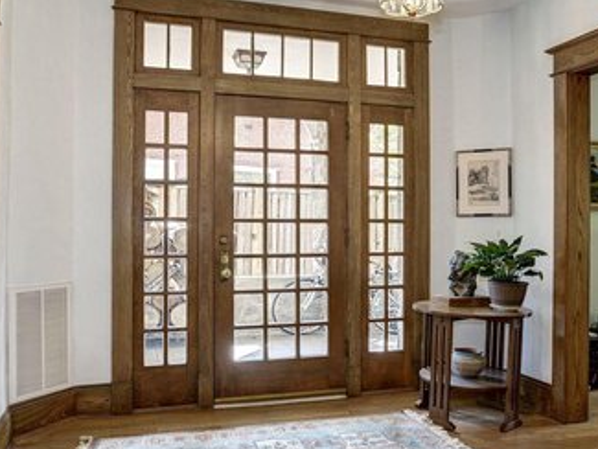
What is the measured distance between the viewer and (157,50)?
4.18 meters

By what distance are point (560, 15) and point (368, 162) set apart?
165cm

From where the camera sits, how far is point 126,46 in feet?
13.4

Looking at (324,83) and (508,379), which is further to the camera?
(324,83)

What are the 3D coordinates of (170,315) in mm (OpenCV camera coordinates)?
(-874, 623, 4182)

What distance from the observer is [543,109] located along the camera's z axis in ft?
13.4

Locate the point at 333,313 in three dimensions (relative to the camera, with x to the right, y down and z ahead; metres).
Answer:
(0.27, 0.66, 4.44)

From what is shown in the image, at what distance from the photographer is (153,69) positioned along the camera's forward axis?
415 centimetres

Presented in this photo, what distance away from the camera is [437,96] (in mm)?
4629

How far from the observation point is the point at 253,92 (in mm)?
4265

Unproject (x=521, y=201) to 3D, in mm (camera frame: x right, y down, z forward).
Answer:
(1641, -171, 4302)

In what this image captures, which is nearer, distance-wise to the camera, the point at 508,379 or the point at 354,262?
the point at 508,379

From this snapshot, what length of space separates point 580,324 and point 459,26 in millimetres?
2430

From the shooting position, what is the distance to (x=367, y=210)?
176 inches

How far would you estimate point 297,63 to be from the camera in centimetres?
441

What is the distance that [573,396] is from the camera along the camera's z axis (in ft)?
12.5

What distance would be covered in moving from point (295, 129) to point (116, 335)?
1.88 meters

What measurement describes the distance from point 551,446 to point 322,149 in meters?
2.47

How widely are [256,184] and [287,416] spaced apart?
63.2 inches

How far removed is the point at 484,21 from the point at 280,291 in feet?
8.57
